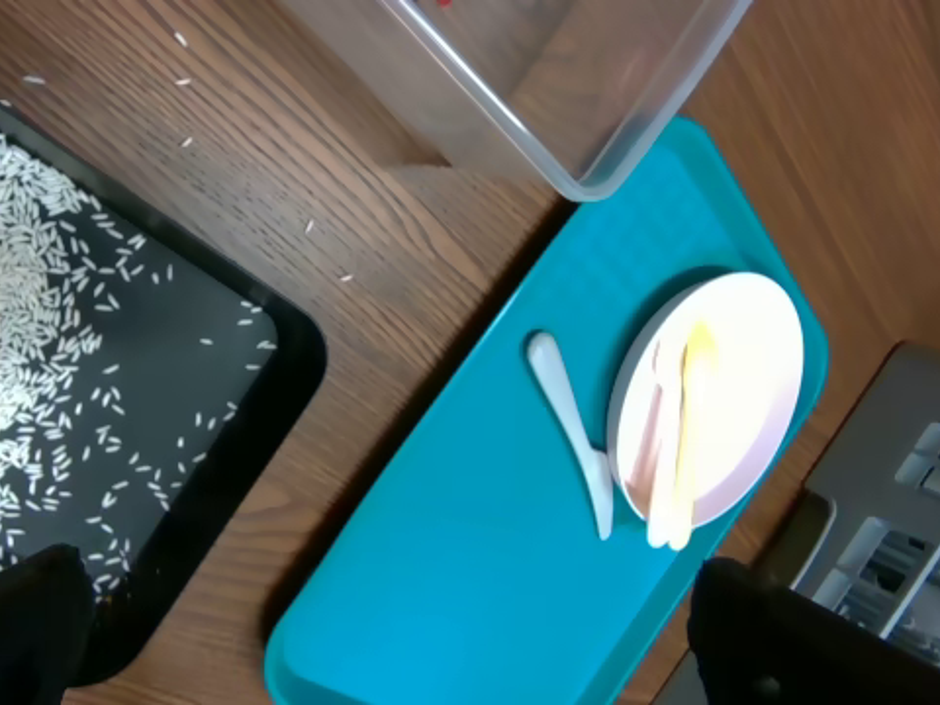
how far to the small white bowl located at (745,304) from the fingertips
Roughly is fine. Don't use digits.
forty-two centimetres
